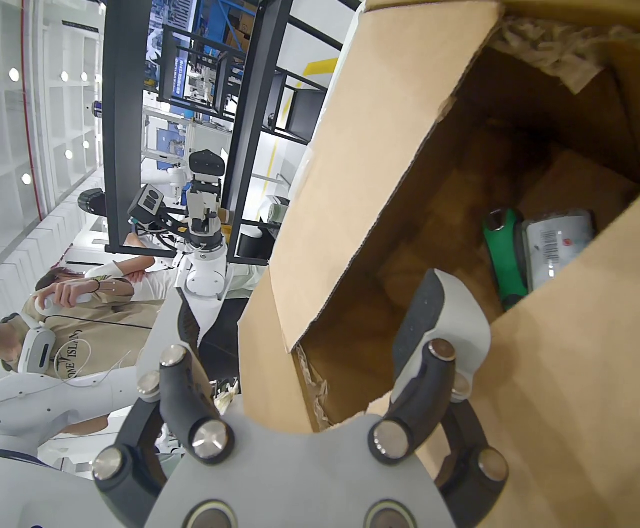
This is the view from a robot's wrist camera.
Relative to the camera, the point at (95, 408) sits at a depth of 472 mm.
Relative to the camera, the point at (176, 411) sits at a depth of 64 mm.
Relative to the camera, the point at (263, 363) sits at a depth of 241 mm.
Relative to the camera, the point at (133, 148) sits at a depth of 658 mm.
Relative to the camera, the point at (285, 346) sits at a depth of 211 mm.
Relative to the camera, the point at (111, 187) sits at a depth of 570 mm.
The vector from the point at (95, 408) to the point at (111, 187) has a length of 496 mm.
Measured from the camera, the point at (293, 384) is 192 mm away.
